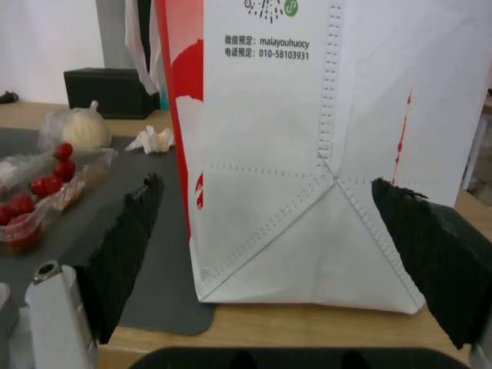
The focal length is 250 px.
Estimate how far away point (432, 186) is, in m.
0.183
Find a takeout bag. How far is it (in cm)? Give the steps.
Pixel: (286, 154)
Edges: (183, 157), (467, 157)
Apparent size = 467 − 183 = 284 px
True size ≈ 21.2 cm
Depth = focal length × true size / apparent size = 250 × 21.2 / 284 = 18.7 cm
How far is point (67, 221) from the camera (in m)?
0.337
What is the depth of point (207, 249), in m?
0.209
